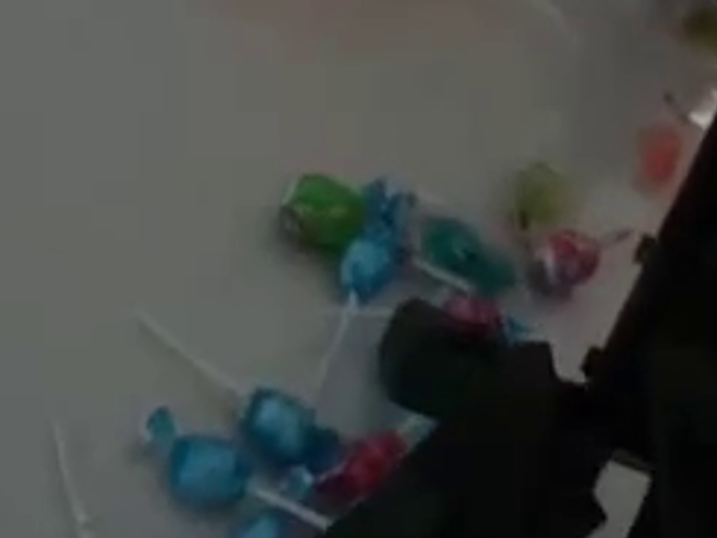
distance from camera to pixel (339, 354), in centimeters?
36.8 cm
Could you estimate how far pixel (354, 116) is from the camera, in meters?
0.445 m
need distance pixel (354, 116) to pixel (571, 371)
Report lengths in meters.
0.154 m
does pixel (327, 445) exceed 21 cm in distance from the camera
yes
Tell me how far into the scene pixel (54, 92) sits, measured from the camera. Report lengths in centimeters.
39.4 cm
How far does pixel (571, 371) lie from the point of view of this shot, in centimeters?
40.1 cm
